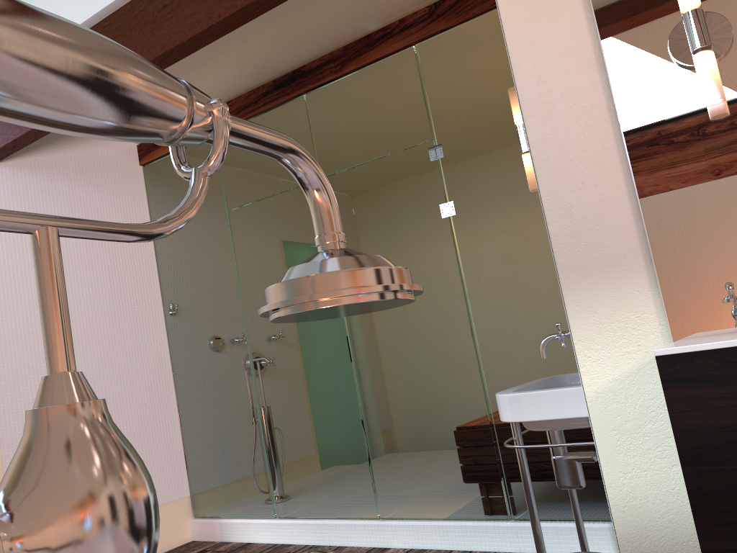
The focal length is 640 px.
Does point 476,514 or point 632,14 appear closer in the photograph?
point 632,14

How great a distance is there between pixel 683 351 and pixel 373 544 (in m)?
2.40

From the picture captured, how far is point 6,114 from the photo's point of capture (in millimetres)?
170

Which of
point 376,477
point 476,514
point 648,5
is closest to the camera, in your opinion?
point 648,5

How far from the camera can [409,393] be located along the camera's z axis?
3069mm

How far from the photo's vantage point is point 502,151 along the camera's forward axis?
9.27 ft

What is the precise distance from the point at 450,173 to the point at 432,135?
0.74 feet

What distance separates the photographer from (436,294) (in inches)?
117

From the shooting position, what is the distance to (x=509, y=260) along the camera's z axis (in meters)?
2.79

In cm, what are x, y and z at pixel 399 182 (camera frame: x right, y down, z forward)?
(15, -58, 310)

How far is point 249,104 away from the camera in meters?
3.63

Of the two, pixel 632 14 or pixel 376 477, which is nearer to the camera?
pixel 632 14

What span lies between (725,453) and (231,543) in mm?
3137

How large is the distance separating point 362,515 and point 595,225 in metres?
2.18

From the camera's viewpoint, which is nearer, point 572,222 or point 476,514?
point 572,222

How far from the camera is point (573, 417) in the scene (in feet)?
5.83

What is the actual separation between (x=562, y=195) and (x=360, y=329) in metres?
1.72

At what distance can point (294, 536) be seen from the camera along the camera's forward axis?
3.46 metres

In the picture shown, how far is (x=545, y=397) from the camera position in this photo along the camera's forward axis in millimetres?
1815

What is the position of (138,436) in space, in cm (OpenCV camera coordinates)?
(-133, 78, 369)

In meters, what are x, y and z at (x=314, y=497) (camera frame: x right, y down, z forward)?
(-0.29, 1.05, 3.40)

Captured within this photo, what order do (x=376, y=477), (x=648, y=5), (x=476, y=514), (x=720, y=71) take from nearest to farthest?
(x=720, y=71)
(x=648, y=5)
(x=476, y=514)
(x=376, y=477)

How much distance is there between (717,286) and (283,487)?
2.66 m
